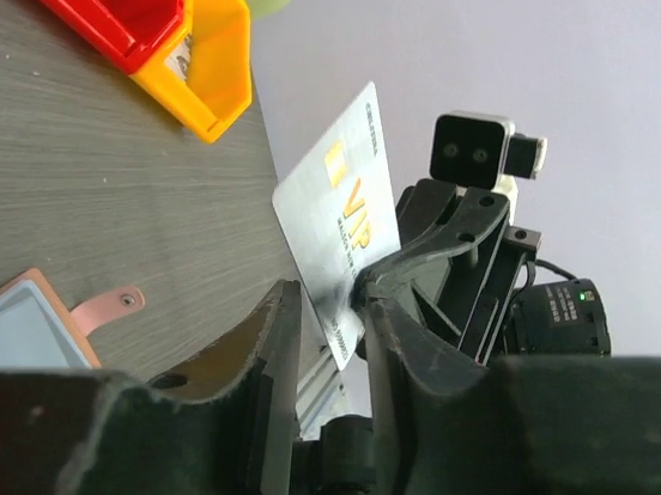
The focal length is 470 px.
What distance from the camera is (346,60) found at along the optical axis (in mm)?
722

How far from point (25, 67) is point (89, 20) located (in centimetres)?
6.1

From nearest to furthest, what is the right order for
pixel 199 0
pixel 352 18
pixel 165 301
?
pixel 165 301 → pixel 199 0 → pixel 352 18

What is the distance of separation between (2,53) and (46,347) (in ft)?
0.667

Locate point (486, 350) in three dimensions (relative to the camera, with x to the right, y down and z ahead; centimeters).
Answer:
(7.5, 4.9, 22.3)

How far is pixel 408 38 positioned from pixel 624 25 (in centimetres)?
29.0

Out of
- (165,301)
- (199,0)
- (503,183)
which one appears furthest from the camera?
(199,0)

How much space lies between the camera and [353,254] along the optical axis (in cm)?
15.7

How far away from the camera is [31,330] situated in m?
0.291

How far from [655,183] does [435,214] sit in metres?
0.563

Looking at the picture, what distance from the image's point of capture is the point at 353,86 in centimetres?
72.2

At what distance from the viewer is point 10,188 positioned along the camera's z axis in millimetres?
308

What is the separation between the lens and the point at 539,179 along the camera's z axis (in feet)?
2.186

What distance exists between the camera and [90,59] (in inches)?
15.73

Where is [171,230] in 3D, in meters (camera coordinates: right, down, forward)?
(-0.154, -0.017, 0.460)

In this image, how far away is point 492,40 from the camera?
65.8 centimetres

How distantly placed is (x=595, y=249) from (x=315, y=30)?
53.5cm

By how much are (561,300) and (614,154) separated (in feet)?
1.529

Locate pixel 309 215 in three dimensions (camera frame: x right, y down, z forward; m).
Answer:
(-0.006, -0.009, 0.128)

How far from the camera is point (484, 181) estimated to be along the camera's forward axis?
0.892ft

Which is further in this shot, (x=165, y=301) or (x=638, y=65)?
(x=638, y=65)

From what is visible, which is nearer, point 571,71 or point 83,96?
point 83,96

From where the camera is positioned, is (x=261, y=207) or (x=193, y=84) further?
(x=261, y=207)
